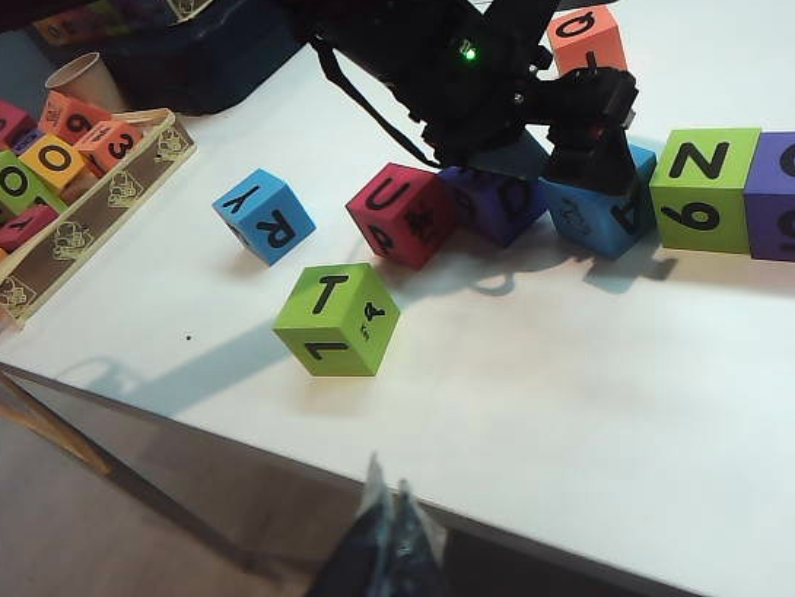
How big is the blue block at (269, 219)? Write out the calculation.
Actual span: about 6.5 cm
Edge pixels: (241, 184), (291, 247)
Apparent span = sqrt((291 - 241)^2 + (247 - 184)^2) = 80 px
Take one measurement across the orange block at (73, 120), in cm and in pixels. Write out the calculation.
Actual span: about 5.0 cm
Edge pixels: (66, 140), (81, 100)
Apparent span = sqrt((81 - 66)^2 + (140 - 100)^2) = 43 px
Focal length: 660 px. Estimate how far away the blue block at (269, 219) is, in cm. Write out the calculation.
Distance from the camera = focal length * actual span / apparent span = 660 * 6.5 / 80 = 53.6 cm
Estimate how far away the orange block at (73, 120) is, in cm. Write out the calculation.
Distance from the camera = focal length * actual span / apparent span = 660 * 5.0 / 43 = 76.7 cm
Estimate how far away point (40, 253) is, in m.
0.626
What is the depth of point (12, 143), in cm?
77.8
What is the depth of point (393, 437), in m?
0.374
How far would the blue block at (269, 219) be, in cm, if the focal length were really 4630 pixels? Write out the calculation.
Distance from the camera = focal length * actual span / apparent span = 4630 * 6.5 / 80 = 376.2 cm
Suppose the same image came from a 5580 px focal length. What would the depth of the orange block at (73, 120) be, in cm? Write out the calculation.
Distance from the camera = focal length * actual span / apparent span = 5580 * 5.0 / 43 = 648.8 cm
